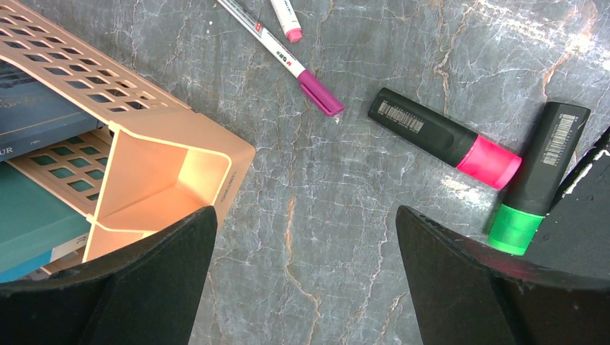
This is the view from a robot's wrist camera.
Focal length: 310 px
Point (x=68, y=253) appears at a camera distance of 26.8 cm.
Of point (x=188, y=305) and point (x=380, y=267), the one farther from the camera is point (x=380, y=267).
Point (x=380, y=267) and point (x=188, y=305) are 19.1 cm apart.
Seen from the camera, point (x=116, y=38) lies at a depth of 28.7 cm.
The depth at point (x=75, y=249) is 25.7 cm.
The depth of point (x=237, y=130) is 27.5 cm.
Point (x=513, y=307) is at a depth of 6.4 cm.
